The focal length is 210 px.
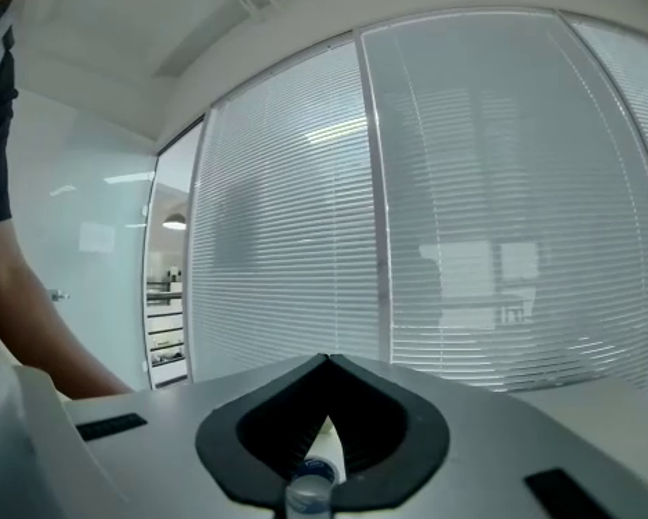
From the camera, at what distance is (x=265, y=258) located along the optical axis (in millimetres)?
766

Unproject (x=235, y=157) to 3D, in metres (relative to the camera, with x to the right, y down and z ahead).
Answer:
(-0.421, -0.474, 0.881)

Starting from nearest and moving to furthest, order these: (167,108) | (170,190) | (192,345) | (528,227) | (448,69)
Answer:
(528,227), (448,69), (192,345), (170,190), (167,108)

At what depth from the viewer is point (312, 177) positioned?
2.264 feet

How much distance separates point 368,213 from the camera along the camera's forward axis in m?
0.602

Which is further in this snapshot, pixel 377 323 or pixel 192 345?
pixel 192 345

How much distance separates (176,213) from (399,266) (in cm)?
138.9

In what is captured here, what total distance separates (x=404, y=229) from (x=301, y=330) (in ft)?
1.515

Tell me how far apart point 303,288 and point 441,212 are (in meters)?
0.485

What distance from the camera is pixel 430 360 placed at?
0.520 metres

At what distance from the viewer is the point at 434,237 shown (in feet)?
1.703

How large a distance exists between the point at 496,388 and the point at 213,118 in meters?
1.760

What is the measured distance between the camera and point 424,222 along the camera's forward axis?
0.530m

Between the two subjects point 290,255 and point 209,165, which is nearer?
point 290,255

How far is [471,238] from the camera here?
47.3 cm

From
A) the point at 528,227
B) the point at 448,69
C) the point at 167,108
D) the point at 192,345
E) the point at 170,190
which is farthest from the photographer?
the point at 167,108

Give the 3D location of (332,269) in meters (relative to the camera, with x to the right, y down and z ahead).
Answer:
(0.026, 0.031, 0.650)

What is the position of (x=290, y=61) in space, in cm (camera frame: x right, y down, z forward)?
(-18.0, -96.5, 77.8)

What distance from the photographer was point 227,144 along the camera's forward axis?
36.23 inches

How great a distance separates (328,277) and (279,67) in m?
1.060

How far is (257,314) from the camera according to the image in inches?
30.61

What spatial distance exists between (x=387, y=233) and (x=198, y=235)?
0.912 m

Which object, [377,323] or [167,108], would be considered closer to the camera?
[377,323]
